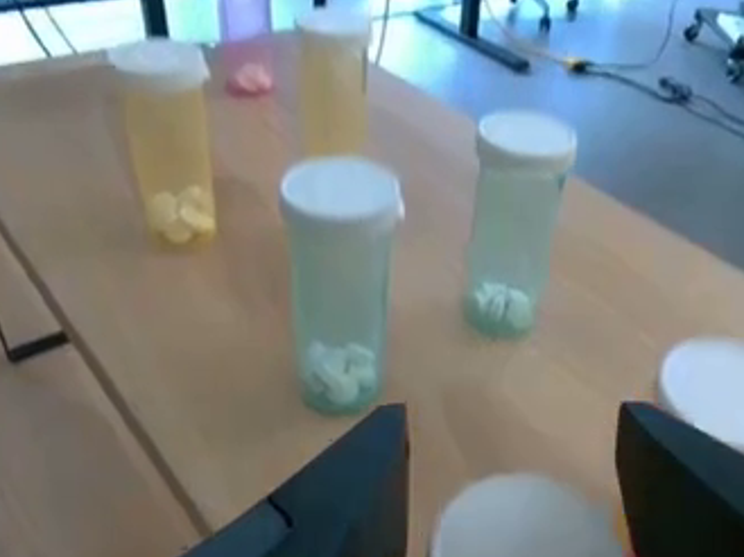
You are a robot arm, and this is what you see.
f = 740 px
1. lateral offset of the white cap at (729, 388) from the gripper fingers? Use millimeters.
right 38 mm
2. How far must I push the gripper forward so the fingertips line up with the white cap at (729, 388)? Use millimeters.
approximately 21 mm
